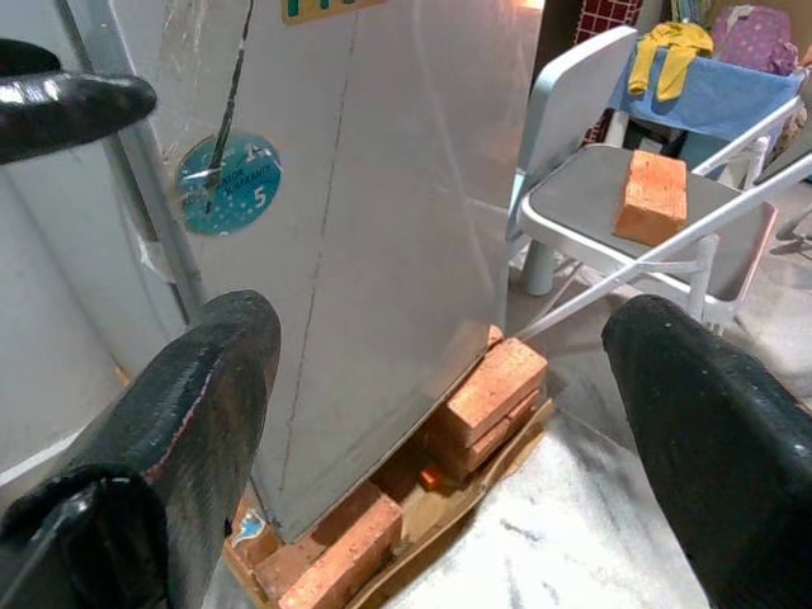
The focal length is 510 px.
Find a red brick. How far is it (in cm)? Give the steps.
Position in the image: (652, 215)
Edge pixels: (624, 193), (686, 208)
Size in the image = √((686 - 624)² + (208 - 193)²) = 64 px
Real size ≈ 9.4 cm
Depth = focal length · real size / size in the image = 510 · 9.4 / 64 = 74.9 cm
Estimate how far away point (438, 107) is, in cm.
44.8
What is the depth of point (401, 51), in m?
0.38
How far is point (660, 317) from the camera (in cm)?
8.9
